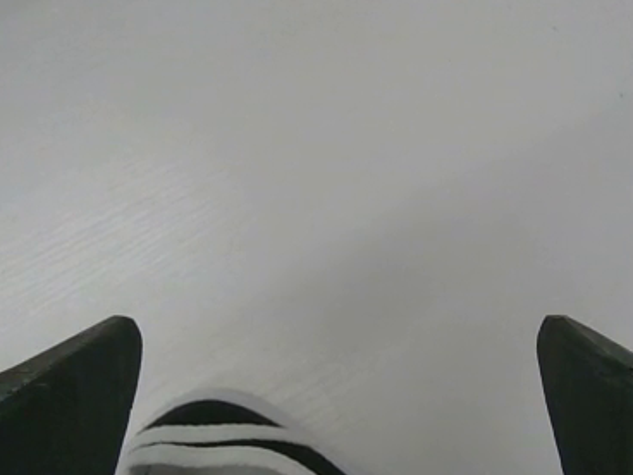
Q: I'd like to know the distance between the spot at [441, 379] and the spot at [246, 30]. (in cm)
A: 23.4 cm
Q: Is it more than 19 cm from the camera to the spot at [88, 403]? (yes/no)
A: no
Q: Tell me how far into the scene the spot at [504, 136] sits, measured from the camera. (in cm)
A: 36.7 cm
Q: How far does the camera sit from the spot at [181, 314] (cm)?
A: 34.2 cm
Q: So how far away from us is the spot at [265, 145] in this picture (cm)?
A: 37.6 cm
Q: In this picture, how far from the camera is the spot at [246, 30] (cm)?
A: 40.7 cm
